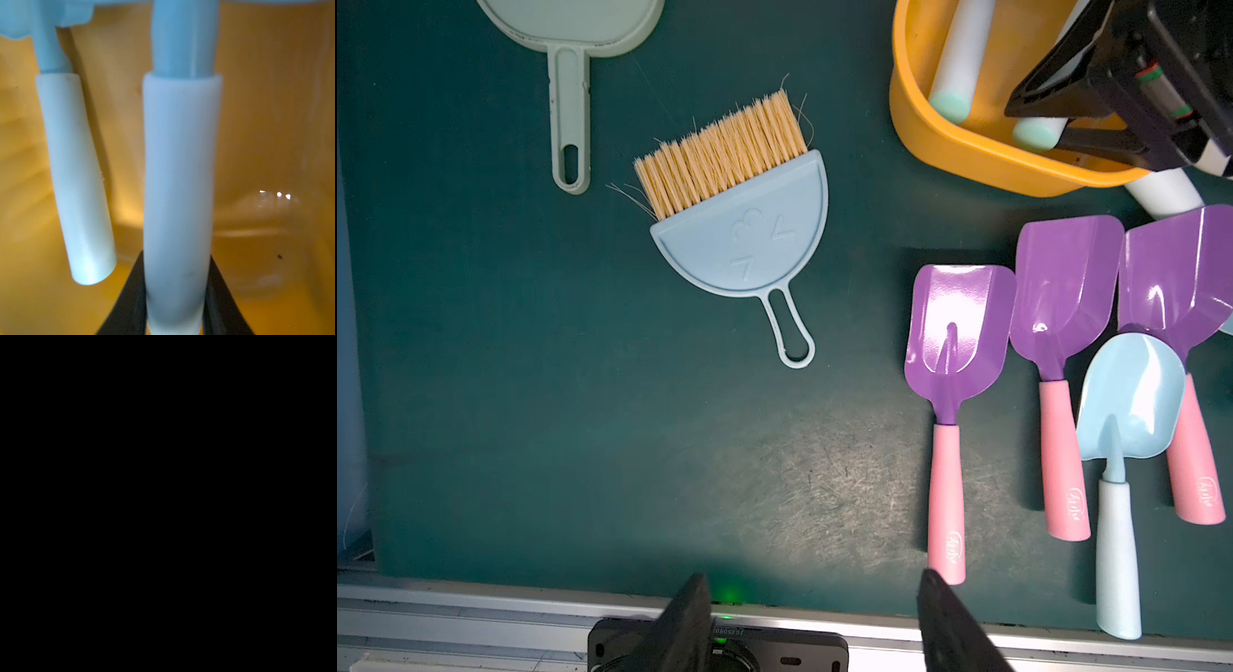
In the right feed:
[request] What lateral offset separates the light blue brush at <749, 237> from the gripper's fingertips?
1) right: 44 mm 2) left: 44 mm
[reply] 2
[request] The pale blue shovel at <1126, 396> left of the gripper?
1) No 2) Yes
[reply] 1
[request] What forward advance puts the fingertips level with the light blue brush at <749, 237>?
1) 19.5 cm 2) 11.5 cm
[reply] 1
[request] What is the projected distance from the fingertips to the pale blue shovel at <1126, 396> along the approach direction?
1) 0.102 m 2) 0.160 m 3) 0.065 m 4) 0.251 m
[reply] 2
